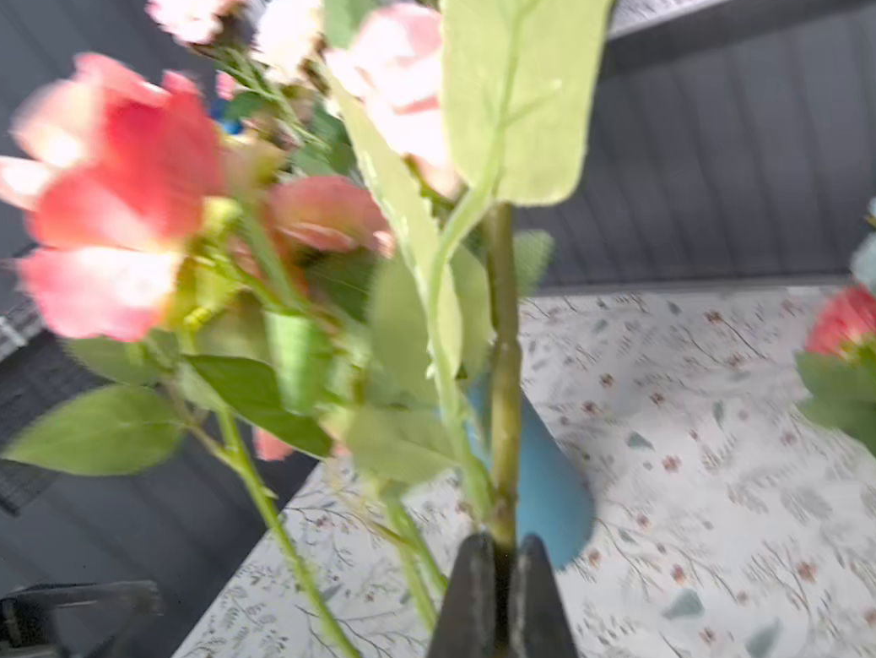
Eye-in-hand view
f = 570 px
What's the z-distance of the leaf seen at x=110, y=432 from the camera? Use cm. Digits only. 21.4
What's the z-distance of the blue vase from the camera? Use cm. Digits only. 49.6
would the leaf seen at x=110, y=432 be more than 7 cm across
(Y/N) N
